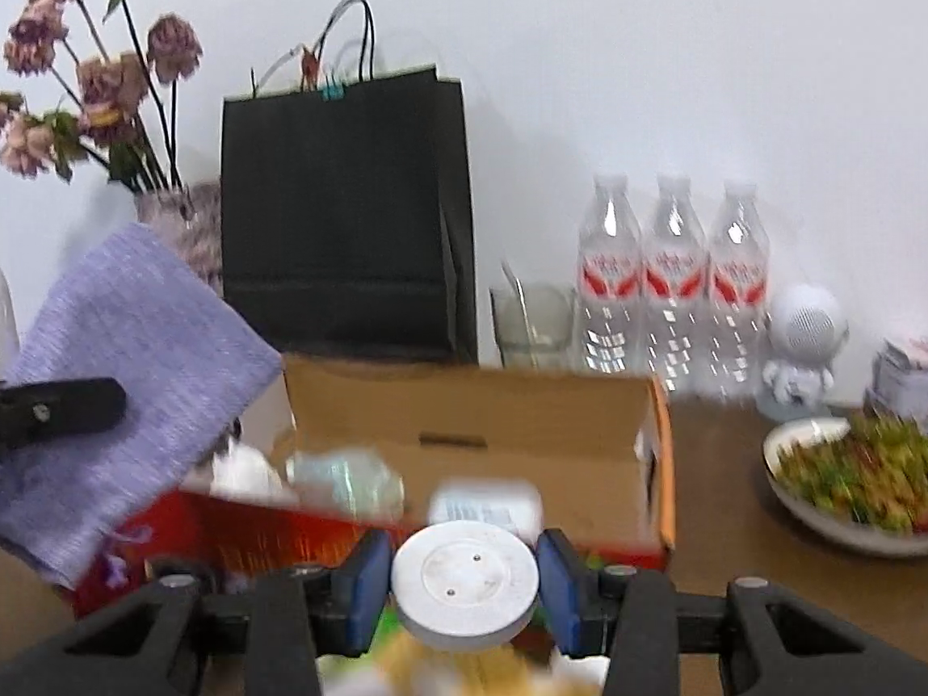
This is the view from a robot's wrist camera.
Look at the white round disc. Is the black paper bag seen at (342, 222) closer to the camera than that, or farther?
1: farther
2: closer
1
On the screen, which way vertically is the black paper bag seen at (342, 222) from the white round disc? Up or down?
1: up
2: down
1
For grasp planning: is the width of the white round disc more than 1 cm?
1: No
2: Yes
2
